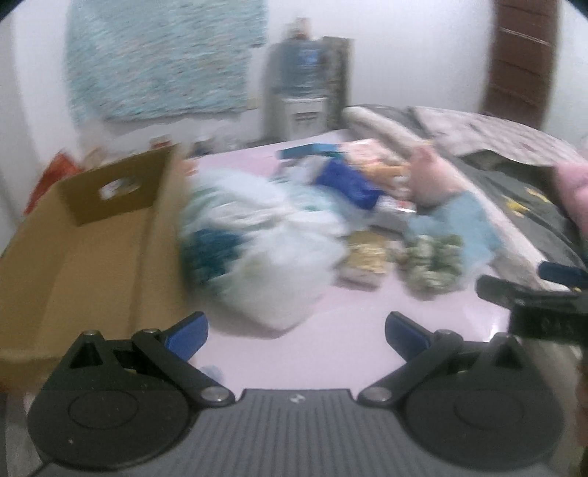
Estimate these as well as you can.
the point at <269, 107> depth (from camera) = 70 inches.
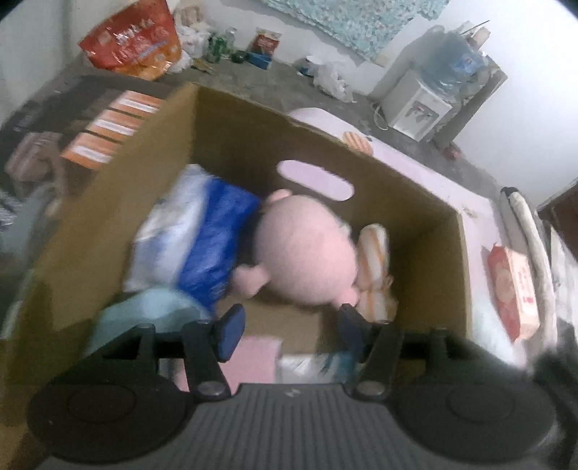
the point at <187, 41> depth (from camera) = 40 inches.
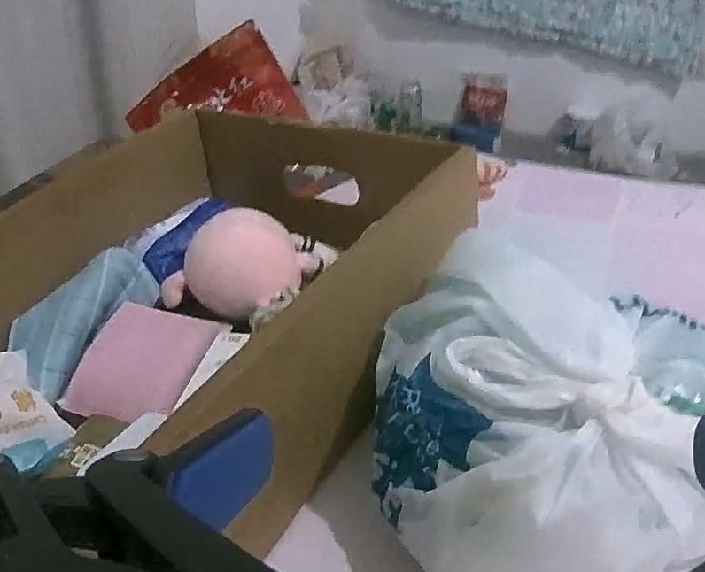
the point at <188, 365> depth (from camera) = 18 inches.
